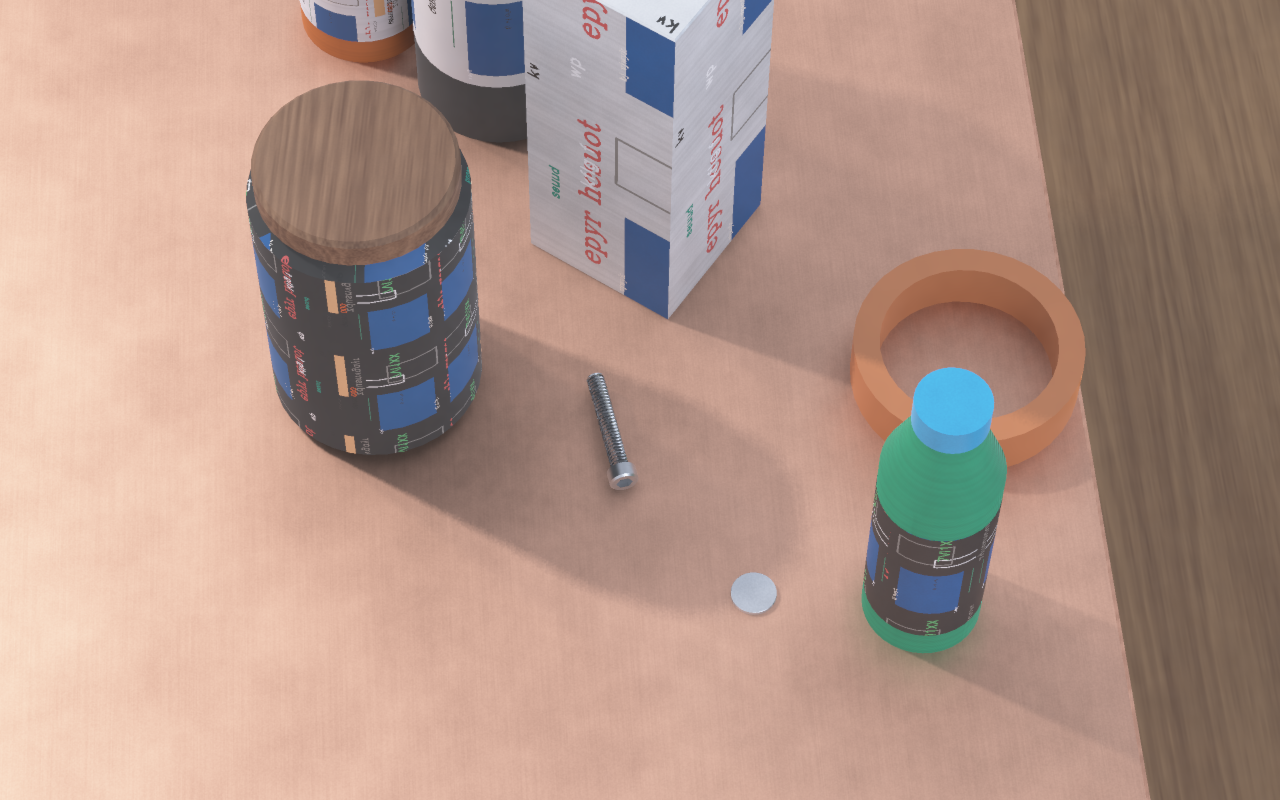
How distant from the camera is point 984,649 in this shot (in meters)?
1.334

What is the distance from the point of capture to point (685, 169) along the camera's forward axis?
1.342 metres

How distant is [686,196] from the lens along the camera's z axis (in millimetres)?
1359

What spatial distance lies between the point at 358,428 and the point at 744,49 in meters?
0.223

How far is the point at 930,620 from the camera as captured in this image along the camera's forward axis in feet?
4.295

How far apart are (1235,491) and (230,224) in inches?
46.97

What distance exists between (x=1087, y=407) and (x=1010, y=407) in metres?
1.107

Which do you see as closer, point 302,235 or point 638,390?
point 302,235

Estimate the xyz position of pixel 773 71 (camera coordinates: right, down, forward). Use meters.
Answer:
(0.061, -0.150, 1.494)

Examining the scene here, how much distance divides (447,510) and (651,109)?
0.194m

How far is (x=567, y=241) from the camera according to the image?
1420mm

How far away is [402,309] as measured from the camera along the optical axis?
128.9cm

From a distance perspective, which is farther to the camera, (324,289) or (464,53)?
(464,53)

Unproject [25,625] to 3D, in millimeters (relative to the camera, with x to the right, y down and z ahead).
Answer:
(-251, 92, 1336)

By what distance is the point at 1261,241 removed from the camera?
101.31 inches

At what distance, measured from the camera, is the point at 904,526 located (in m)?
1.256

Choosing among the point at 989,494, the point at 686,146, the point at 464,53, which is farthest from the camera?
the point at 464,53
